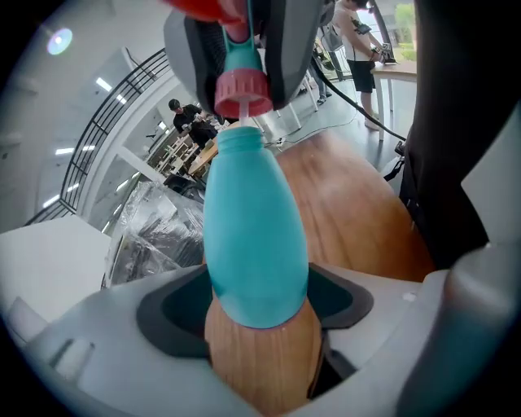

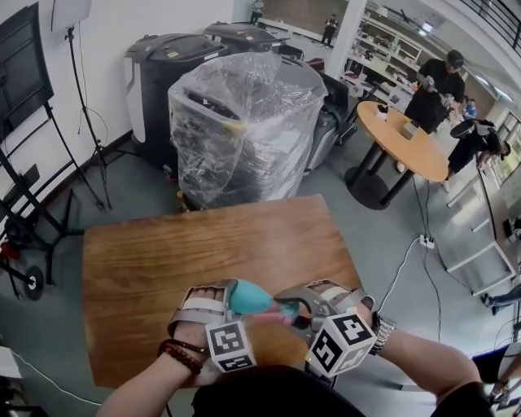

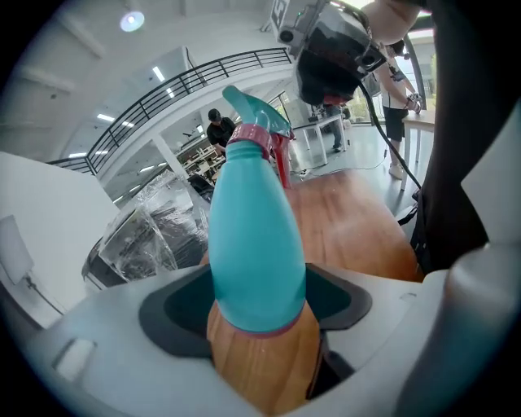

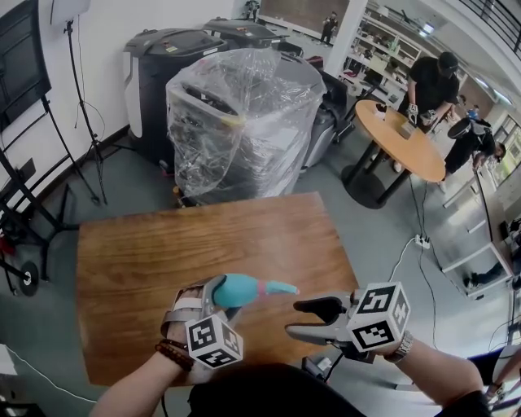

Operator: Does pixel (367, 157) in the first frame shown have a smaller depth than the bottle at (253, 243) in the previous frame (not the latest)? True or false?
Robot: false
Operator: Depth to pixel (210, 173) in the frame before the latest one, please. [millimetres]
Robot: approx. 3485 mm
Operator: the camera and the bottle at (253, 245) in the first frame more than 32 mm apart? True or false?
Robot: true
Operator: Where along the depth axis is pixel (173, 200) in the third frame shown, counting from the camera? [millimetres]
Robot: approx. 489 mm
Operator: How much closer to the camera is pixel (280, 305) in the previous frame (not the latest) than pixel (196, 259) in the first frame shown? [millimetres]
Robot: 469 mm
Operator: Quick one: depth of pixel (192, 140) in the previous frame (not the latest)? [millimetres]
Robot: approx. 3646 mm
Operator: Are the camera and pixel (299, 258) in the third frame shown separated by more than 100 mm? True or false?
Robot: false
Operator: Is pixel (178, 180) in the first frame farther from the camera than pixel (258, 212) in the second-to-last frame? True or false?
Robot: true
